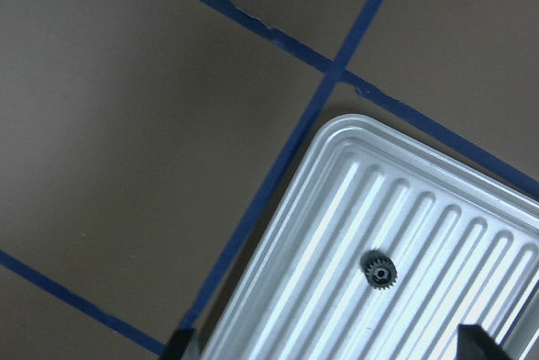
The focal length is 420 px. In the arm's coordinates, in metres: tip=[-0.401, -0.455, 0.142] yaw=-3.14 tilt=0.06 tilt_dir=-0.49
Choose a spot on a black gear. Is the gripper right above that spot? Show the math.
Black gear: pixel (379, 270)
Where the gripper would land: (321, 252)
Error right in the image ≈ 0.039 m
Error up in the image ≈ -0.012 m
Image right, in the arm's axes = (cos(yaw), sin(yaw)) = (cos(-3.14), sin(-3.14)) = (-1.000, -0.002)
Image up, in the arm's axes = (-sin(yaw), cos(yaw)) = (0.002, -1.000)
Move = error right · image right + error up · image up = 0.039 · (-1.000, -0.002) + (-0.012) · (0.002, -1.000) = (-0.039, 0.012) m
Goal = tip + move = (-0.401, -0.455) + (-0.039, 0.012) = (-0.440, -0.443) m
Length of the move = √((-0.039)² + 0.012²) = 0.041 m
Lined up (within 0.02 m)? 0.041 ≥ 0.02, so no
